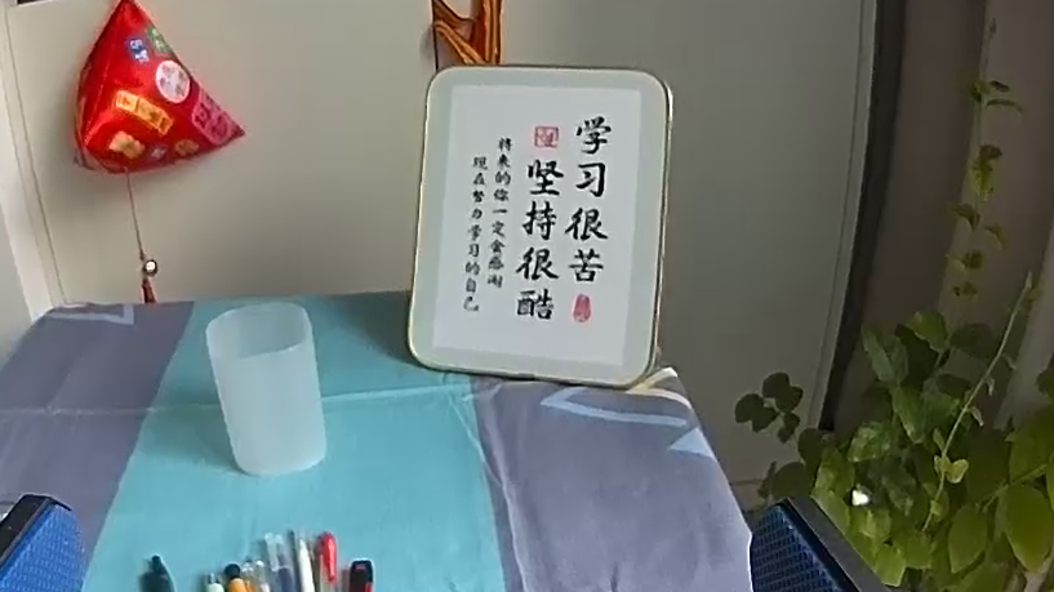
1. When the frosted cup is moved to the leafy plant, does it go right or left in the photo?
right
2. For the leafy plant to reach the frosted cup, which vertical direction in the image does it need to move?
up
3. Would the robot find the frosted cup too wide for its fingers, which open to 5.4 in? Reply YES or NO.
NO
